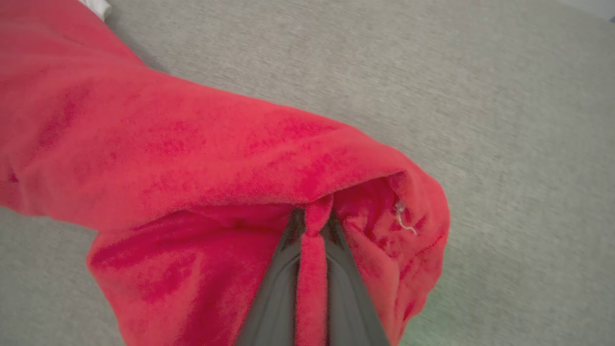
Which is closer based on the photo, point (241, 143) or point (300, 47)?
point (241, 143)

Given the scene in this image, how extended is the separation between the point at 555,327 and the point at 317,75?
20.6 cm

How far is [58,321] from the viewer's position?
5.37 inches

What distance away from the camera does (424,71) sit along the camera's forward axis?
165 millimetres

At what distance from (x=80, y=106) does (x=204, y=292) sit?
12.3 centimetres

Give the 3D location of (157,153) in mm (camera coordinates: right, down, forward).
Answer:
(-77, -10, 123)

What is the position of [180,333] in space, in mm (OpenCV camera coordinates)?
(-61, 78, 113)

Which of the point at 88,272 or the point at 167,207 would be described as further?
the point at 88,272

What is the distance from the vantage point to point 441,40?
17.4 cm

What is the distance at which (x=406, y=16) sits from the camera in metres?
0.18

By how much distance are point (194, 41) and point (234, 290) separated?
0.17 m

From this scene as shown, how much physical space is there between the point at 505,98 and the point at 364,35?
10.8 centimetres

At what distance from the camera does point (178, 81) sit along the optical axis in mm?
134

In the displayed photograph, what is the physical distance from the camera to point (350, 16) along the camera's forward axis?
7.04 inches

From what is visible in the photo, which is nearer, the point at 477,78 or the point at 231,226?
the point at 231,226

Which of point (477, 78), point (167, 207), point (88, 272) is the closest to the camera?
point (167, 207)

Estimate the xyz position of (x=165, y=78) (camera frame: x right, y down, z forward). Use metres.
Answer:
(-0.080, -0.053, 0.133)

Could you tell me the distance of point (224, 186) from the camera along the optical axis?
0.11 metres

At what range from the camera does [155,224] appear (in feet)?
0.40

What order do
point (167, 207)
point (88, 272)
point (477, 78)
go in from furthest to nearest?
1. point (477, 78)
2. point (88, 272)
3. point (167, 207)

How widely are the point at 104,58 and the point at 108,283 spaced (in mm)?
134

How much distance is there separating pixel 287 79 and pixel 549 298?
0.673 ft

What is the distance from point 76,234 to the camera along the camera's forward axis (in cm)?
14.2
